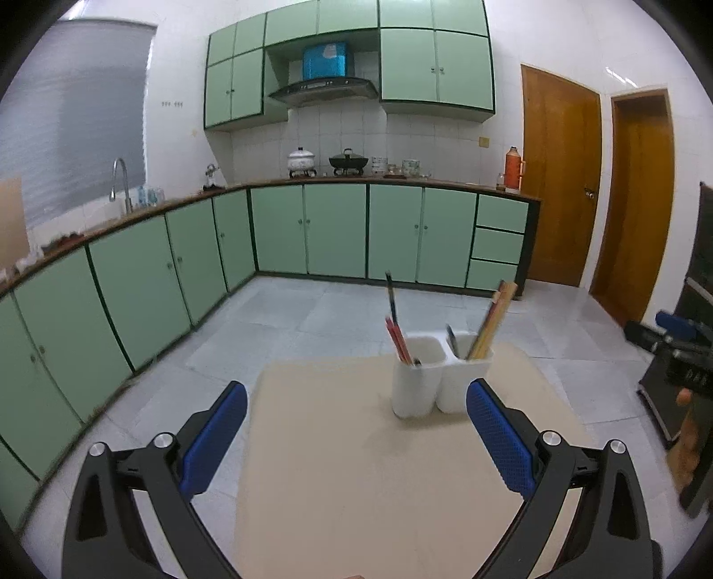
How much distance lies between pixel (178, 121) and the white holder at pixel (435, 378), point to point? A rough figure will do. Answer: about 2.5 meters
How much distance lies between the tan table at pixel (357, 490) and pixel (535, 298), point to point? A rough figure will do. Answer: about 2.2 meters
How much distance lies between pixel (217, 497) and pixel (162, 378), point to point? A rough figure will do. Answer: about 0.7 meters
